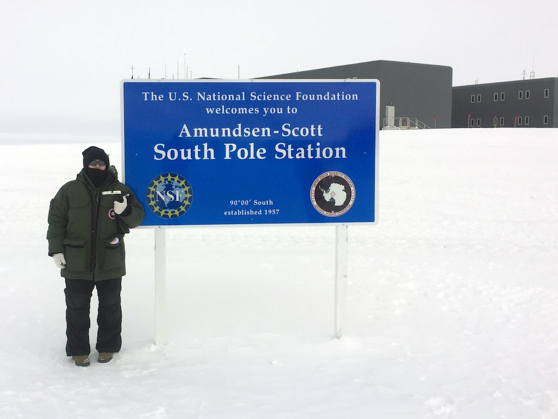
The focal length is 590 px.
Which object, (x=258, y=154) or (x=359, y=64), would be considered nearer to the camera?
(x=258, y=154)

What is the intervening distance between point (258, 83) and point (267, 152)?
25.5 inches

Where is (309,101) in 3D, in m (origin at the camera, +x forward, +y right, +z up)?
(5.56, 0.28, 1.01)

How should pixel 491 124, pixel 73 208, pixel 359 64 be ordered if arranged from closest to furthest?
pixel 73 208 → pixel 359 64 → pixel 491 124

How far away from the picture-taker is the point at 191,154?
5495 millimetres

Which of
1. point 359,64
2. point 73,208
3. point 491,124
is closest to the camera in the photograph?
point 73,208

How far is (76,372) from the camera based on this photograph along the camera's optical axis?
5006 millimetres

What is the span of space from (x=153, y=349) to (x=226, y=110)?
2.32 m

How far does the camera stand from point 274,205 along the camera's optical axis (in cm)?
562

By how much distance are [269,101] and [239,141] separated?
1.52 feet

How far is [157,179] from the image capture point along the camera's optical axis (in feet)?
17.8

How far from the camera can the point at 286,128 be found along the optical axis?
5.55m

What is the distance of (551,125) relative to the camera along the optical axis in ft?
165

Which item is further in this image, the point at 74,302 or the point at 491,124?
the point at 491,124

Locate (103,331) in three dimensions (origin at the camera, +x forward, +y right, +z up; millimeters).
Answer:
(5247, -1552, -1080)

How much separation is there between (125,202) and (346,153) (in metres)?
2.09

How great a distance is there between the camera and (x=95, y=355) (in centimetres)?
543

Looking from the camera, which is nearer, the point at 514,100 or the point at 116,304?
the point at 116,304

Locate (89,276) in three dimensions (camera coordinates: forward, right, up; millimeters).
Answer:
(5032, -1604, -569)

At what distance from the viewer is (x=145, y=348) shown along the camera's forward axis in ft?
18.2

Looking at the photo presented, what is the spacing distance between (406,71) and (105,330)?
4334cm

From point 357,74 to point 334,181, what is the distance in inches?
1638

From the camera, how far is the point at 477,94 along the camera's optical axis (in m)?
56.2
